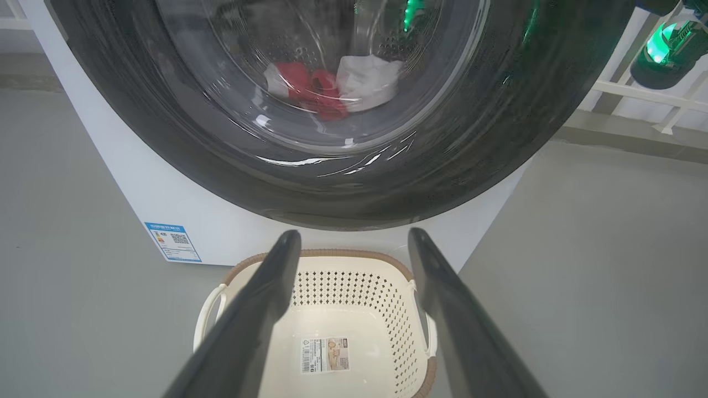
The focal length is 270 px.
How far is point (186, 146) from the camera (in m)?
0.305
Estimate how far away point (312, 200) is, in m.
0.349
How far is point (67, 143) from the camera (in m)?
0.804
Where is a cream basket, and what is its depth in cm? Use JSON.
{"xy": [352, 302], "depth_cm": 49.3}
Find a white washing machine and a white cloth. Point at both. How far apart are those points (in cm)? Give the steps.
White washing machine: pixel (239, 165), depth: about 32.3 cm
White cloth: pixel (367, 75), depth: about 37.0 cm
Offset across the image: about 20.2 cm
Depth offset = 37.0 - 32.3 = 4.7 cm
Straight-line distance = sqrt(offset across the image^2 + depth offset^2) = sqrt(20.2^2 + 4.7^2) = 20.7 cm
